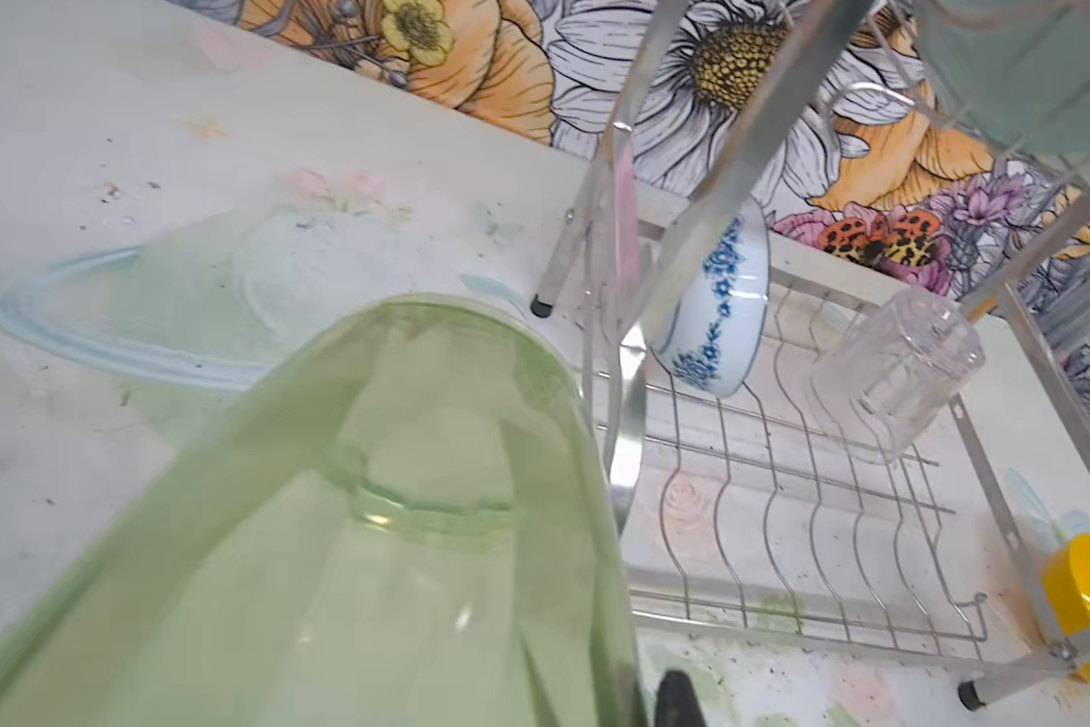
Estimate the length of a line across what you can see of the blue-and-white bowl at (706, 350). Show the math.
Physical size ≈ 8.4 cm
Opposite edges: (681, 382), (769, 256)
Size in the image = √((769 − 681)² + (382 − 256)²) = 154 px
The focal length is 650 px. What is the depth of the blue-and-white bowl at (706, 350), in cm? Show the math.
Depth = focal length × physical size / size in the image = 650 × 8.4 / 154 = 35.5 cm
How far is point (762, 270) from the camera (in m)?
0.349
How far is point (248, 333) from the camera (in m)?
0.358
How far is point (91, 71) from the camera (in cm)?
41.8
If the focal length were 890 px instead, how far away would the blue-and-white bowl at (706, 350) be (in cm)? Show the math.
Depth = focal length × physical size / size in the image = 890 × 8.4 / 154 = 48.5 cm
